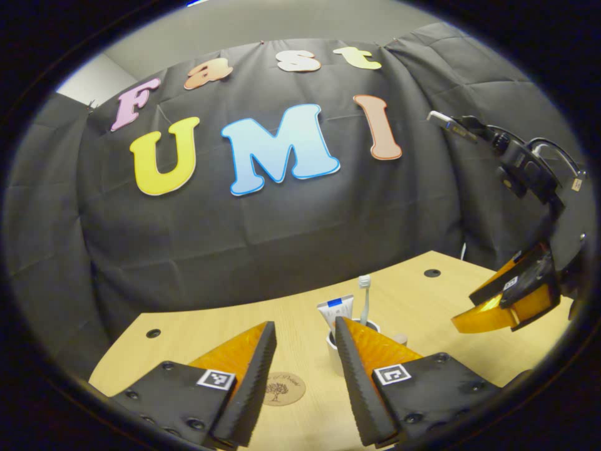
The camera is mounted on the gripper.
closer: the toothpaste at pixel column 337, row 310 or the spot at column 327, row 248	the toothpaste at pixel column 337, row 310
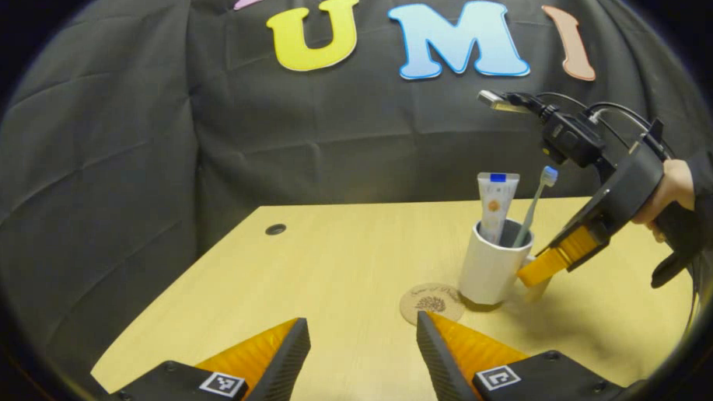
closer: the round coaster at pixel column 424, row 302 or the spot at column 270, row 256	the round coaster at pixel column 424, row 302
